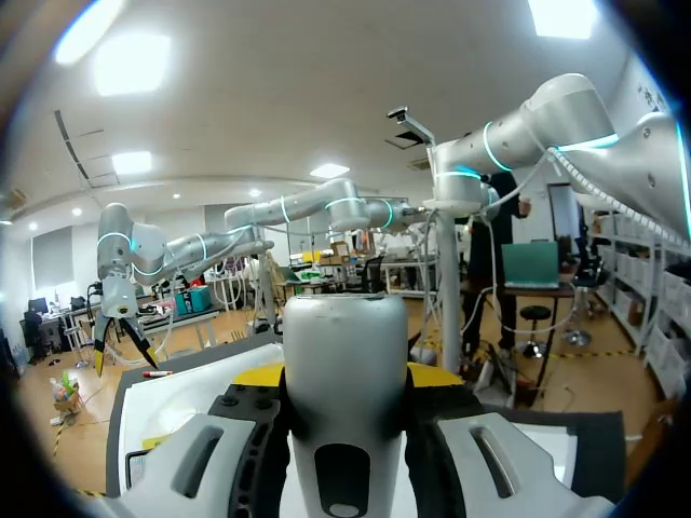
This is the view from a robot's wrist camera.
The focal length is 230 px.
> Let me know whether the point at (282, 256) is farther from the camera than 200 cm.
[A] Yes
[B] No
[A] Yes
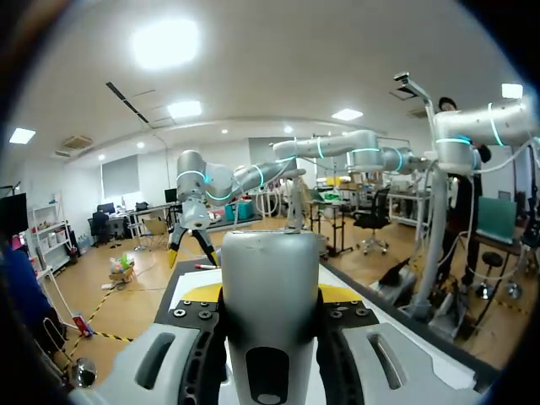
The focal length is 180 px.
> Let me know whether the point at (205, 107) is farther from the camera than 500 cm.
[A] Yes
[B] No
[B] No
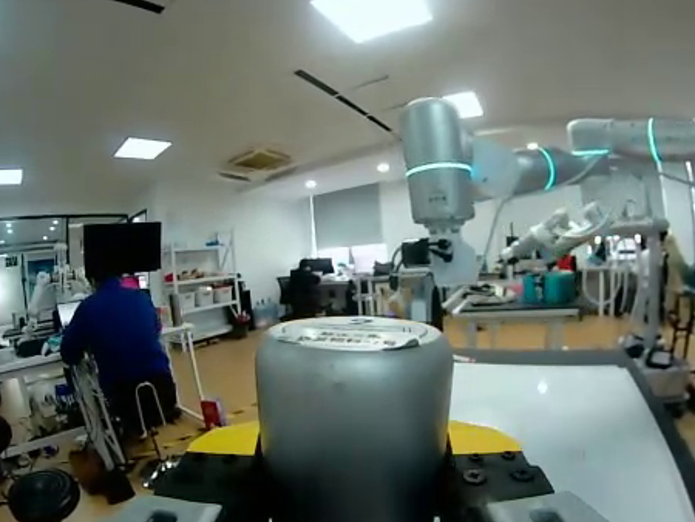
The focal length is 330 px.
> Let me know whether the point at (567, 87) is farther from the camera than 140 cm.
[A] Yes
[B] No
[A] Yes
